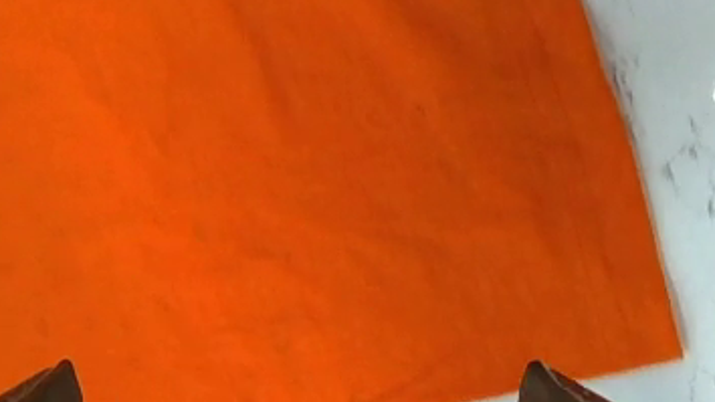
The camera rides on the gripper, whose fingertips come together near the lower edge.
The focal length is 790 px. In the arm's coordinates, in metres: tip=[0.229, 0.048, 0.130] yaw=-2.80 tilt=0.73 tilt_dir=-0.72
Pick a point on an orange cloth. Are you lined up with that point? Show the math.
Orange cloth: at (202, 93)
Spot straight below the gripper: (447, 258)
Gap right in the image ≈ -0.087 m
Gap up in the image ≈ 0.052 m
Image right, in the arm's axes = (cos(yaw), sin(yaw)) = (cos(-2.80), sin(-2.80)) = (-0.942, -0.335)
Image up, in the arm's axes = (-sin(yaw), cos(yaw)) = (0.335, -0.942)
Move = gap right · image right + gap up · image up = -0.087 · (-0.942, -0.335) + 0.052 · (0.335, -0.942) = (0.099, -0.020) m
Target = tip + move = (0.229, 0.048) + (0.099, -0.020) = (0.328, 0.028) m
Distance to move = √(0.099² + (-0.020)²) = 0.101 m
Lined up (within 0.02 m)? 0.101 ≥ 0.02, so no
